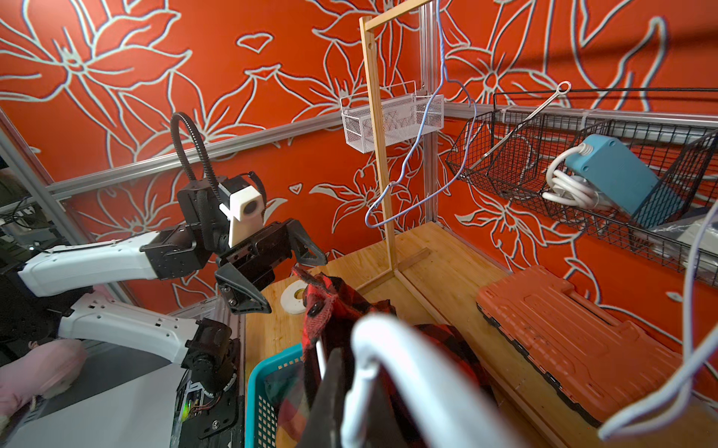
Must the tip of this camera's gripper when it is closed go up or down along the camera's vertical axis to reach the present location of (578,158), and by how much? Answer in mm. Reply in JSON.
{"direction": "up", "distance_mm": 125}

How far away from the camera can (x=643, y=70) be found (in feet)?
1.218

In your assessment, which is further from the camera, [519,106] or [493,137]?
[493,137]

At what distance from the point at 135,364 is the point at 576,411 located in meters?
0.962

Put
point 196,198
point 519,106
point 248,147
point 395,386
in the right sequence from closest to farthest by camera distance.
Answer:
point 395,386
point 196,198
point 519,106
point 248,147

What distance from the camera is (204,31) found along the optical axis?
579 millimetres

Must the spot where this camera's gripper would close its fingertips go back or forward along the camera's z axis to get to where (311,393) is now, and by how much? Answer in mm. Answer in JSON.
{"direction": "forward", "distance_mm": 20}

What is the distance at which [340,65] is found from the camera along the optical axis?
27.59 inches

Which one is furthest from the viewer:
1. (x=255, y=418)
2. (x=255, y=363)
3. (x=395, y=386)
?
(x=255, y=363)

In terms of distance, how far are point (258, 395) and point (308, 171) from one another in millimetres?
548

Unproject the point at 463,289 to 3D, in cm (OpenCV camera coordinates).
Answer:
(30.1, 17.8, 67.4)

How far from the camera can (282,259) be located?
392 millimetres

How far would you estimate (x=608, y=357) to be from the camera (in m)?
0.424

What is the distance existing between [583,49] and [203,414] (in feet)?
3.103

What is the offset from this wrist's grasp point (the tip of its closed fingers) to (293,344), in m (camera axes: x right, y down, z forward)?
(-0.144, 0.240, 0.527)

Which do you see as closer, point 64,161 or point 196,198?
point 196,198

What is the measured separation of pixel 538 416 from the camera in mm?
422

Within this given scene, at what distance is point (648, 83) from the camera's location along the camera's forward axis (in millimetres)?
371

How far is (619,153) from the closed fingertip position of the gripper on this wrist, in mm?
425

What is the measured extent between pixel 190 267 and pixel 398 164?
69.3 centimetres

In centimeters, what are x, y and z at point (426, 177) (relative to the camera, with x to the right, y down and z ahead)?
(28.0, -14.1, 93.5)

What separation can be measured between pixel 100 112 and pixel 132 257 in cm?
41.6

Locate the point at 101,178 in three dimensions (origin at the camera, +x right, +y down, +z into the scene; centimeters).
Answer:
(-60.0, -8.9, 60.4)

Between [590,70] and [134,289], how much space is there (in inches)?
45.97

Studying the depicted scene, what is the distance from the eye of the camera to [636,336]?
0.445 m

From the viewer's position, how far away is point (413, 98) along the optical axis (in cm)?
78.0
